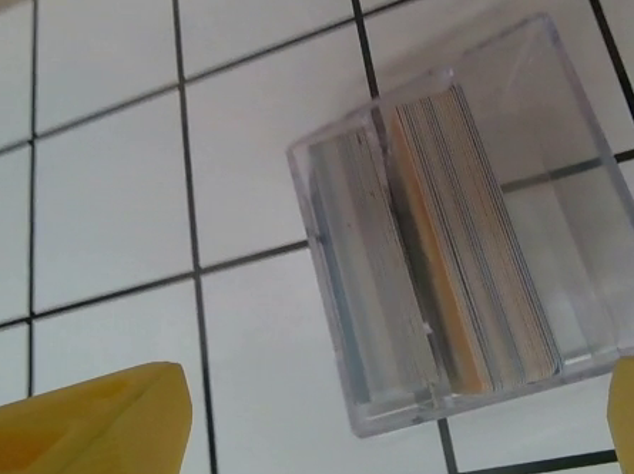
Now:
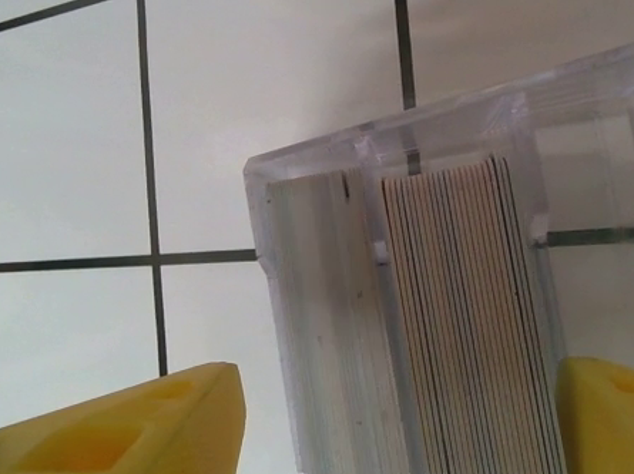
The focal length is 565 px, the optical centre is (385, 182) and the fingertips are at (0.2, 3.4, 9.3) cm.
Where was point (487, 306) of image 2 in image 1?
[469, 176]
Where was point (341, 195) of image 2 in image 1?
[356, 142]
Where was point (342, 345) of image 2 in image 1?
[364, 227]
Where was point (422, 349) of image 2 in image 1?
[435, 206]
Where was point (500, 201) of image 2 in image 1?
[461, 107]
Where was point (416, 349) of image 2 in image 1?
[431, 207]
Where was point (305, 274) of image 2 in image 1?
[336, 191]
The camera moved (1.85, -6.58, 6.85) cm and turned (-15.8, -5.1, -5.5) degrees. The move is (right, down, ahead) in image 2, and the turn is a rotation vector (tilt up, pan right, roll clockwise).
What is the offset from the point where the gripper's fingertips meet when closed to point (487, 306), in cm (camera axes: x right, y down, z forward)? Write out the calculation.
Match in image 1: (469, 176)
Lens distortion: small
With the camera's turn undone = (469, 176) rotated by (15.8, 5.1, 5.5) degrees = (534, 26)
Parallax in y = 26 − 306 = -280 px
Pixels from centre = 26 − 182 = -156 px
Depth = (focal length × move down − pixels from centre × move ahead) ÷ parallax = (565 × (-6.58) − (-156) × 6.85) ÷ (-280) = (-3717.7 − (-1068.6)) ÷ (-280) = -2649.1 ÷ (-280) = 9.5 cm
Right of the camera = (x − centre x) × depth ÷ focal length = (487 − 385) × 9.5 ÷ 565 = 1.7 cm
Down from the camera = (y − centre y) × depth ÷ focal length = (306 − 182) × 9.5 ÷ 565 = 2.1 cm
Offset = (right, down, depth) − fingertips = (1.7, 2.1, 9.5) − (0.2, 3.4, 9.3) = (1.5, -1.3, 0.2) cm
Between the fingers? maybe
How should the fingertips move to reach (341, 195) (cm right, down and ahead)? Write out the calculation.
Match in image 1: (356, 142)
Lens distortion: small
With the camera's turn undone = (356, 142) rotated by (15.8, 5.1, 5.5) degrees = (418, -22)
Parallax in y = -22 − 195 = -217 px
Pixels from centre = -22 − 182 = -204 px
Depth = (focal length × move down − pixels from centre × move ahead) ÷ parallax = (565 × (-6.58) − (-204) × 6.85) ÷ (-217) = (-3717.7 − (-1397.4)) ÷ (-217) = -2320.3 ÷ (-217) = 10.7 cm
Right of the camera = (x − centre x) × depth ÷ focal length = (341 − 385) × 10.7 ÷ 565 = -0.8 cm
Down from the camera = (y − centre y) × depth ÷ focal length = (195 − 182) × 10.7 ÷ 565 = 0.2 cm
Offset = (right, down, depth) − fingertips = (-0.8, 0.2, 10.7) − (0.2, 3.4, 9.3) = (-1.0, -3.2, 1.4) cm
Between the fingers? no
